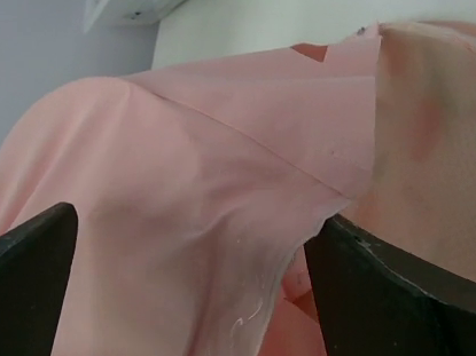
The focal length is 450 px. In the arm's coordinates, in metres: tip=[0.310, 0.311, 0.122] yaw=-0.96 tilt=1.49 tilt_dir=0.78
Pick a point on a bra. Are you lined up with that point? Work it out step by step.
Bra: at (179, 159)
Where the gripper would land if lowered vertically: (211, 214)
Offset right in the image: about 0.000 m
Offset up in the image: about 0.019 m
Image right, in the arm's axes = (cos(yaw), sin(yaw)) = (cos(-0.96), sin(-0.96)) = (0.574, -0.819)
Image up, in the arm's axes = (-sin(yaw), cos(yaw)) = (0.819, 0.574)
Move = offset right * image right + offset up * image up = 0.000 * (0.574, -0.819) + 0.019 * (0.819, 0.574) = (0.016, 0.011) m
New position = tip + move = (0.310, 0.311) + (0.016, 0.011) = (0.326, 0.322) m
Length of the move = sqrt(0.016^2 + 0.011^2) = 0.019 m
Lined up (within 0.02 m)? 0.019 < 0.02, so yes
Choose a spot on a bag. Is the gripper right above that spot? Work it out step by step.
Bag: at (459, 169)
Where the gripper would land if lowered vertically: (211, 214)
Offset right in the image: about 0.028 m
Offset up in the image: about 0.024 m
Image right, in the arm's axes = (cos(yaw), sin(yaw)) = (cos(-0.96), sin(-0.96)) = (0.574, -0.819)
Image up, in the arm's axes = (-sin(yaw), cos(yaw)) = (0.819, 0.574)
Move = offset right * image right + offset up * image up = 0.028 * (0.574, -0.819) + 0.024 * (0.819, 0.574) = (0.036, -0.009) m
New position = tip + move = (0.310, 0.311) + (0.036, -0.009) = (0.346, 0.302) m
Length of the move = sqrt(0.036^2 + (-0.009)^2) = 0.037 m
Lined up (within 0.02 m)? 0.037 >= 0.02, so no
